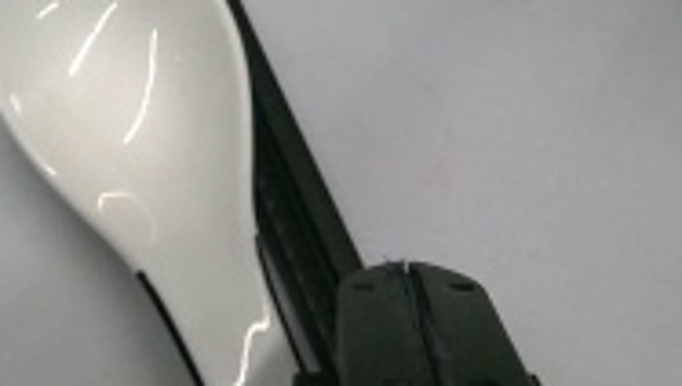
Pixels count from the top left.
Q1. Tell me which of the spot at pixel x=632, y=49 and the white ceramic spoon at x=129, y=132 sits nearer to the lens.
A1. the white ceramic spoon at x=129, y=132

Q2. Can you tell how far the spot at pixel x=384, y=202 is from the camera? (Unit: millimetres)
A2. 143 mm

Q3. Which would the camera see as farther away: the spot at pixel x=253, y=227 or the spot at pixel x=395, y=143?
A3. the spot at pixel x=395, y=143

Q4. What's the distance to the spot at pixel x=665, y=271 from the camera position? (Unit: millimetres)
A4. 140 mm

Q5. The spot at pixel x=665, y=271 is how far from the white ceramic spoon at x=129, y=132? (Unit: millimetres)
A5. 96 mm

